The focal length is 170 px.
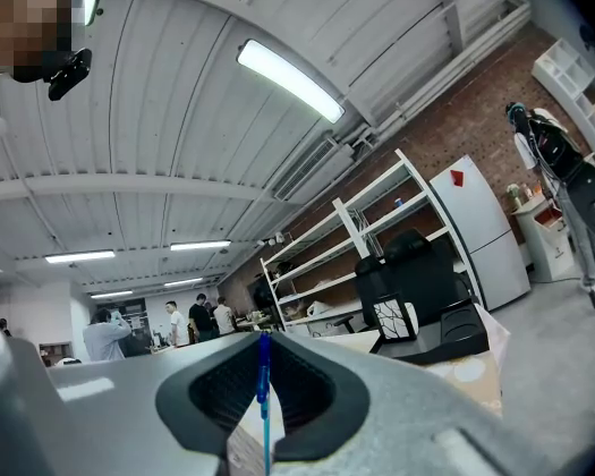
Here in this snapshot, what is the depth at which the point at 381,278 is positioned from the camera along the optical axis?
1594mm

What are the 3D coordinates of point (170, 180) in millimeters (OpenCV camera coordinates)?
(-1568, -754, 1747)

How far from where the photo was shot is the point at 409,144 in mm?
2185

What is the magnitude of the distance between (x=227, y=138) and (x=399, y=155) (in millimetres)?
1981

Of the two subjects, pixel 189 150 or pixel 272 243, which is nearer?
pixel 189 150

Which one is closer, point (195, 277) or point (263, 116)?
point (263, 116)

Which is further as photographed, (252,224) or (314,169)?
(252,224)

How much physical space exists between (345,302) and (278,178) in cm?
240.0

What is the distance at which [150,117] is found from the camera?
41.98 inches

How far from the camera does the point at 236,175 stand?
2346 mm

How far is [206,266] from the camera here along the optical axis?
4.933m

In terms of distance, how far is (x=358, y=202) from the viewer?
2317 millimetres

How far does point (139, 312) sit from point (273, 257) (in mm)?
5048

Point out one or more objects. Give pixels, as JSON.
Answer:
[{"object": "stick", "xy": [263, 398]}]

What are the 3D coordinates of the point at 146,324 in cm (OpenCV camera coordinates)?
(-478.8, 281.2, 382.2)

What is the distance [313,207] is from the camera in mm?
3369

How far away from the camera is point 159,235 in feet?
8.554

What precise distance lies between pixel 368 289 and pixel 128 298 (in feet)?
21.912
